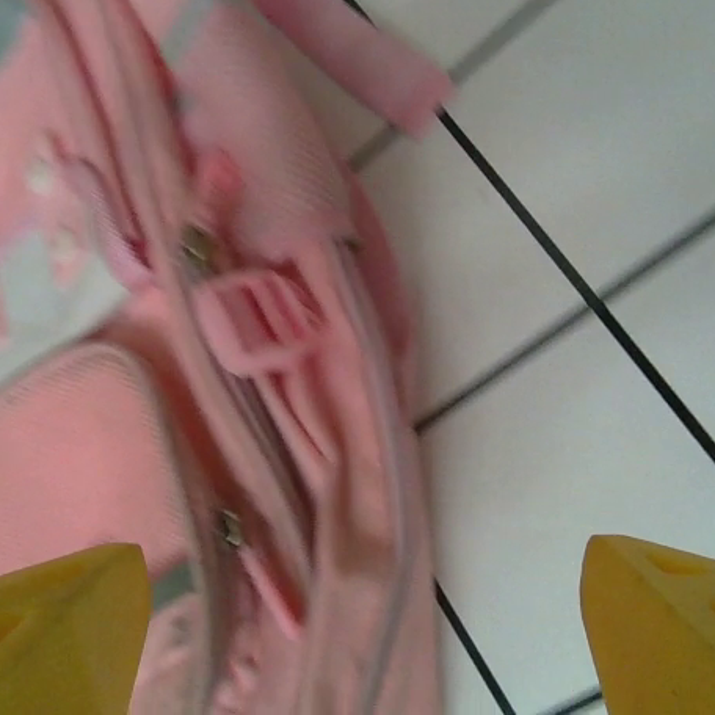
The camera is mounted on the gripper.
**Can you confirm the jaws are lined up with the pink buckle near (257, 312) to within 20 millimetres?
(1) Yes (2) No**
(2) No

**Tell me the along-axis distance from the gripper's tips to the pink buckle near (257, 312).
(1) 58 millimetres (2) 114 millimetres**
(2) 114 millimetres

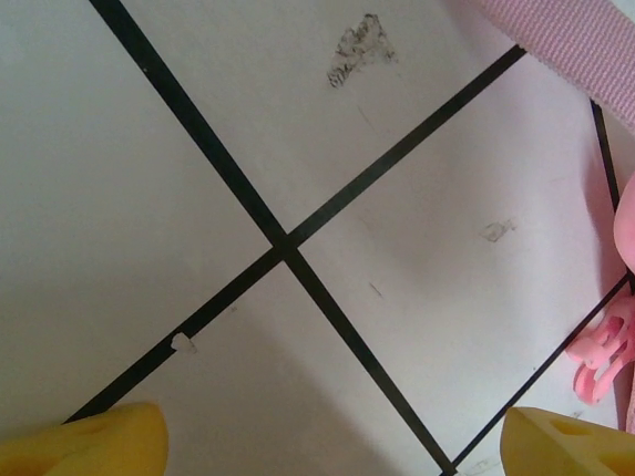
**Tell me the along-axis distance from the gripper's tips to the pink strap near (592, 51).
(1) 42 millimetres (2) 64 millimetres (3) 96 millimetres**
(1) 42 millimetres

